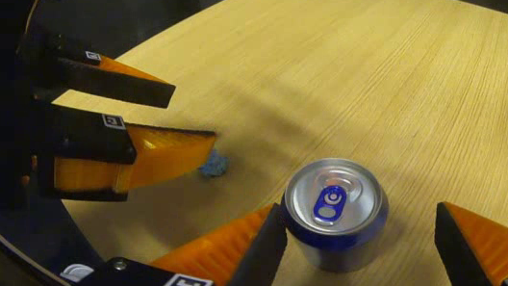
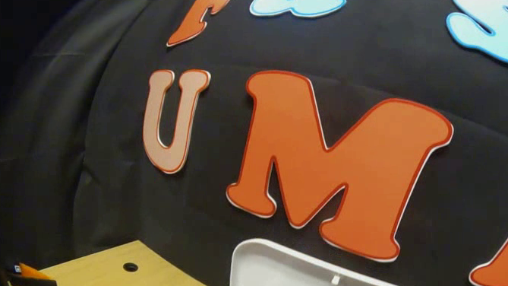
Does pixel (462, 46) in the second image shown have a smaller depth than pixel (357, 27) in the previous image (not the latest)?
yes
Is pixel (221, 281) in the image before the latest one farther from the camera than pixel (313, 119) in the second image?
no
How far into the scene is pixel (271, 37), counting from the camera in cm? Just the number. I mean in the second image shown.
42.0
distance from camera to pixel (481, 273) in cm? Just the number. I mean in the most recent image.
20.7
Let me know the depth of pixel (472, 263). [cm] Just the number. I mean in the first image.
8.5
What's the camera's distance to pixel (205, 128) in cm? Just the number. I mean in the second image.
49.8
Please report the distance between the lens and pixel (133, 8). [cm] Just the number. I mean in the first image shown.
65.6
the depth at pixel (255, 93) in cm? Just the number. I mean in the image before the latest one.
38.8
